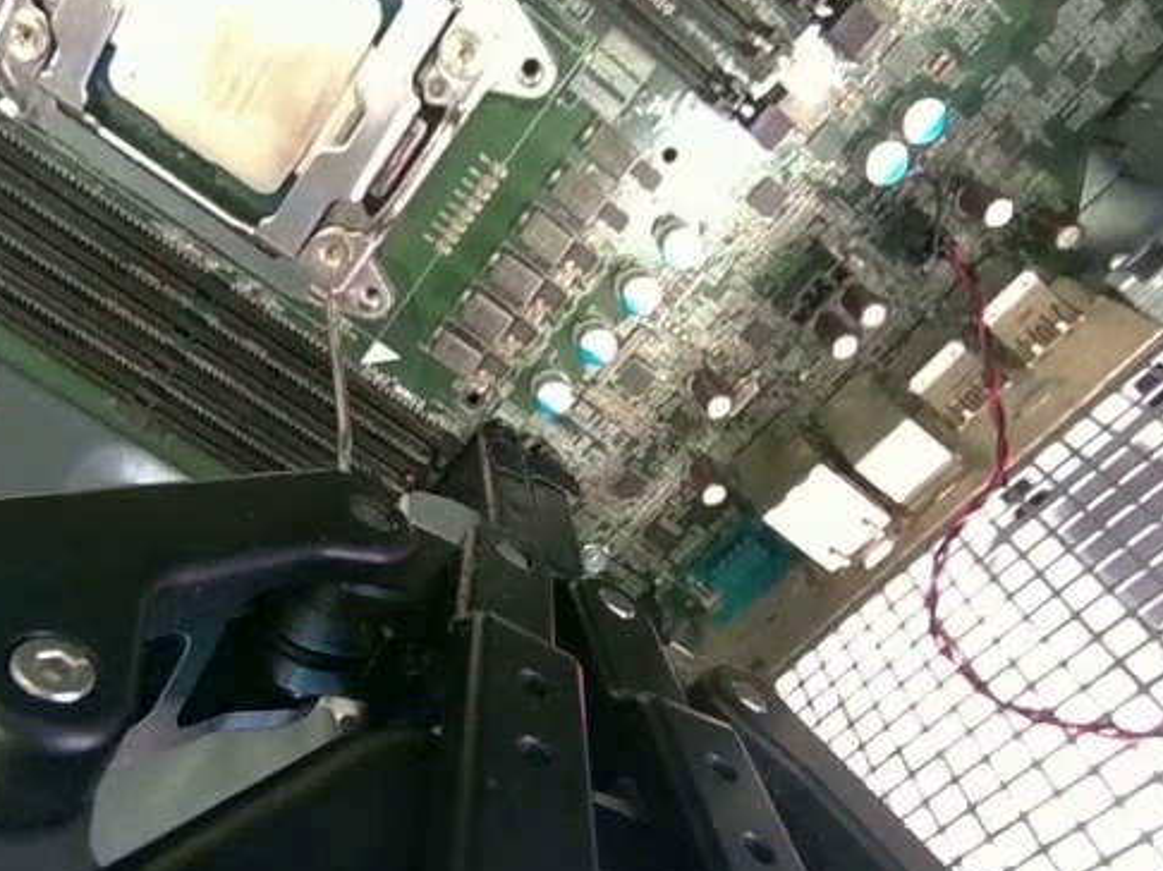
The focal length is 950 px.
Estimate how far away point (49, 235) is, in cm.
20.1
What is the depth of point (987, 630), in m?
0.168
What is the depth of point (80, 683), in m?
0.070
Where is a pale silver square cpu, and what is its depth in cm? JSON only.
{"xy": [242, 65], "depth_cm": 17.7}
